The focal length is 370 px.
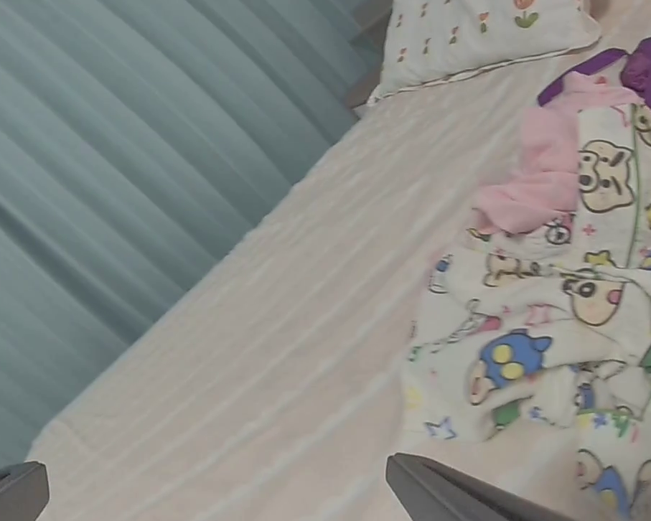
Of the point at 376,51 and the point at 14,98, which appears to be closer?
the point at 14,98

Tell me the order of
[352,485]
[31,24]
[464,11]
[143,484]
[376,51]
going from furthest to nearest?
1. [376,51]
2. [31,24]
3. [464,11]
4. [143,484]
5. [352,485]

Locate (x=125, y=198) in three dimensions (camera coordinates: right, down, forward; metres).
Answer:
(-0.716, -0.239, 1.221)

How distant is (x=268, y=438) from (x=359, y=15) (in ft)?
4.93

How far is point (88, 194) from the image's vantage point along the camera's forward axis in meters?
1.17

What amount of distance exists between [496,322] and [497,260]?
45 millimetres

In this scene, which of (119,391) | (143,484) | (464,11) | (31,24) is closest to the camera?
(143,484)

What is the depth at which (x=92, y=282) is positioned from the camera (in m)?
1.25

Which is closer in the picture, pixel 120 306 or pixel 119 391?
pixel 119 391

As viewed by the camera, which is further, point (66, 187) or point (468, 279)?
point (66, 187)

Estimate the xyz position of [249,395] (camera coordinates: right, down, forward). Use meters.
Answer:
(-0.090, 0.171, 0.449)

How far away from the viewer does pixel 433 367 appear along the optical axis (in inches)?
10.93

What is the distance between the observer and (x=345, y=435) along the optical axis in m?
0.31

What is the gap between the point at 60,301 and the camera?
1200 mm

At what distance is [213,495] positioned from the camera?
0.34 m

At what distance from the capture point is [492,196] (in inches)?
10.28

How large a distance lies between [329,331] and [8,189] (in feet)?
4.47

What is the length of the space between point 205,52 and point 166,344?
1034mm

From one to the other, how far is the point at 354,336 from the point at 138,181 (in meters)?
1.13

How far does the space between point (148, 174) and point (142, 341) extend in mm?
620

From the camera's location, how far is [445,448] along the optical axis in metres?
0.25

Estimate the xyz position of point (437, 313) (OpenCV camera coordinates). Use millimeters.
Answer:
(92, 42, 310)

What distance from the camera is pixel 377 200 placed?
62.7 centimetres
